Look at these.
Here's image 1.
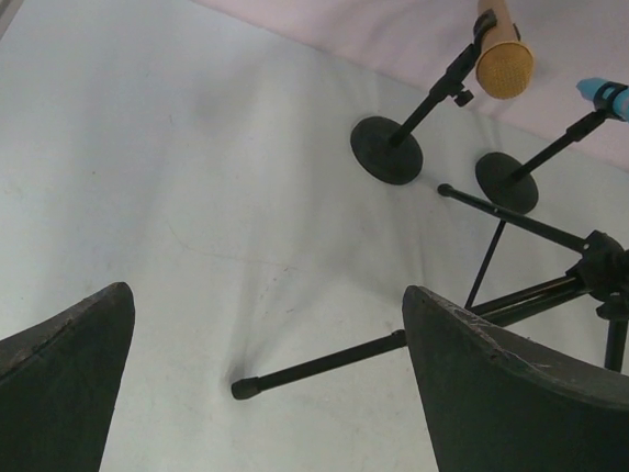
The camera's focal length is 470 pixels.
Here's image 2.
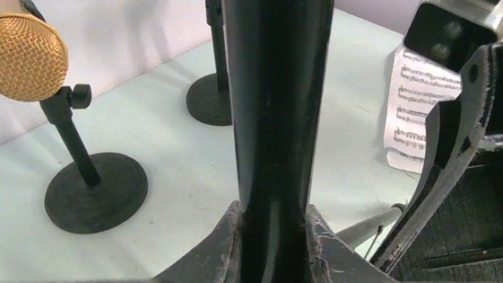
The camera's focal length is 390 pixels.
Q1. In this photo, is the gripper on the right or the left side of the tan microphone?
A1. Right.

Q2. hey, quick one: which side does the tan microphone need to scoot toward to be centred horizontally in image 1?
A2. Left.

